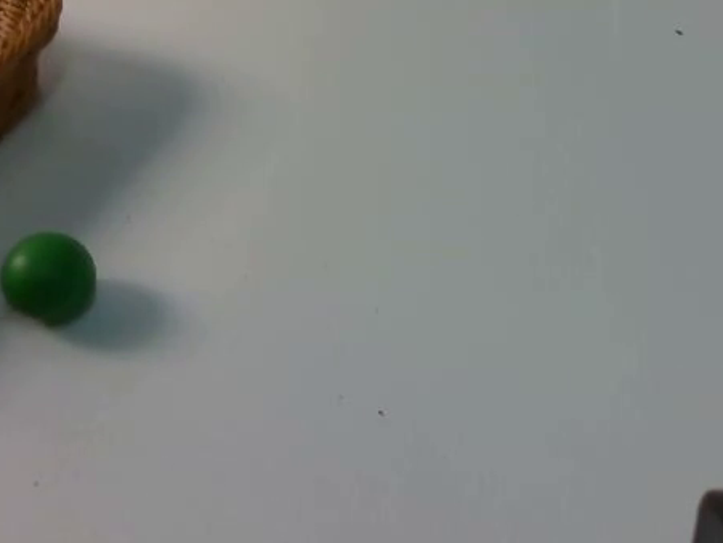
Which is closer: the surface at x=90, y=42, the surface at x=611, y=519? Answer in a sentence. The surface at x=611, y=519 is closer to the camera.
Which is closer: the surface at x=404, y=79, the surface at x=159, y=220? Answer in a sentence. The surface at x=159, y=220 is closer to the camera.
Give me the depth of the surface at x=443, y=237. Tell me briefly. Close to 53 cm.
